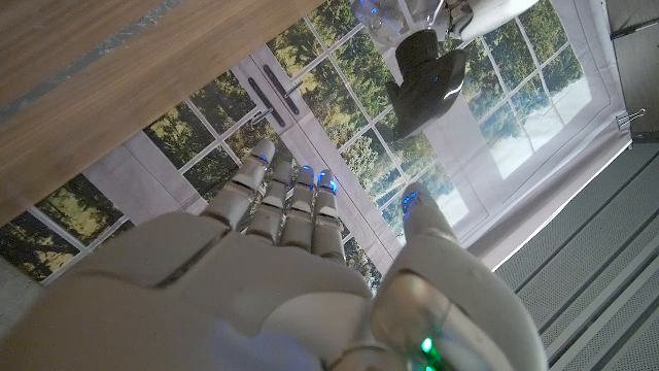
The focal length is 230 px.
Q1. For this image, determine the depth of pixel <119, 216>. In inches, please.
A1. 20.7 in.

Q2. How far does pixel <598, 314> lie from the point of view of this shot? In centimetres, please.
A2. 106.2 cm.

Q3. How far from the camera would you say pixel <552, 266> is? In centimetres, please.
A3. 129.9 cm.

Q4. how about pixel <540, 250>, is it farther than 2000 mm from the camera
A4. No.

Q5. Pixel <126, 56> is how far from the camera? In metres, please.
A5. 0.296 m.

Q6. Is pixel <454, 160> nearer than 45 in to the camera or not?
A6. Yes.

